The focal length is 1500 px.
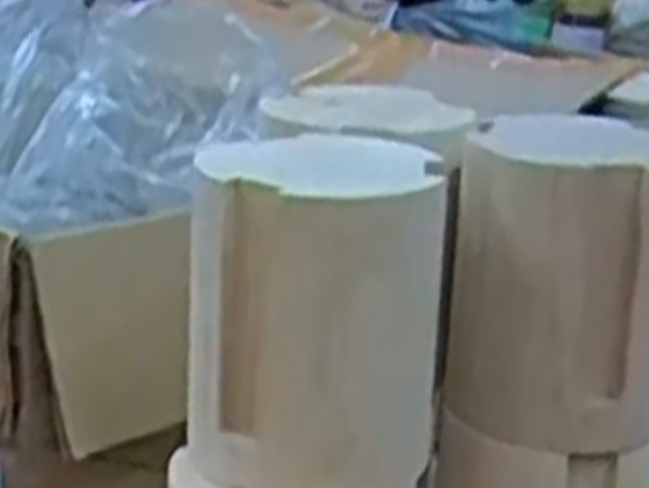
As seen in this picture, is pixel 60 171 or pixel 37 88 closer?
pixel 60 171

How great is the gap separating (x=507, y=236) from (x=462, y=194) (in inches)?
1.07

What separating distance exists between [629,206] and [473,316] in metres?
0.065

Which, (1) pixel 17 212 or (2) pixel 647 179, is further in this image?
(1) pixel 17 212

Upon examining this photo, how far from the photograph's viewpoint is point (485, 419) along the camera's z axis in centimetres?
51.2

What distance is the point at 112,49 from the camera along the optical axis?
2.613ft

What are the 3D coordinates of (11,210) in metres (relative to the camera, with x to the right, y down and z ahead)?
(-0.159, -0.017, 0.760)

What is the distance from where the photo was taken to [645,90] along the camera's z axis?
0.969m

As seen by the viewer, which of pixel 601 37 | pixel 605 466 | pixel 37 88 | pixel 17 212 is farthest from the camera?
pixel 601 37

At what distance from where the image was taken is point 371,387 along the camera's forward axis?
45.0 centimetres

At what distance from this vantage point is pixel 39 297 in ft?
2.217

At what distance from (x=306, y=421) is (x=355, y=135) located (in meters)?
0.110

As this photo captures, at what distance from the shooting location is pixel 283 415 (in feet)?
1.484

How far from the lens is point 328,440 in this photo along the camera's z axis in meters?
0.451

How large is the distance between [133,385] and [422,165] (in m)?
0.237

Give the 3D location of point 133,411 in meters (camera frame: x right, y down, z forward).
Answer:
(-0.084, 0.074, 0.657)

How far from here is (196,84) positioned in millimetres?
808

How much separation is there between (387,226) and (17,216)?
370 mm

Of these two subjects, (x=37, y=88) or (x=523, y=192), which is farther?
(x=37, y=88)

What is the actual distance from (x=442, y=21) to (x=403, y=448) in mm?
654

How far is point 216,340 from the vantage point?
1.528ft

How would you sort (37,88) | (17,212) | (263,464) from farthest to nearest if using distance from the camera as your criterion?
(37,88), (17,212), (263,464)

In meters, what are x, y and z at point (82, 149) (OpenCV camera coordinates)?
(-0.125, -0.049, 0.775)
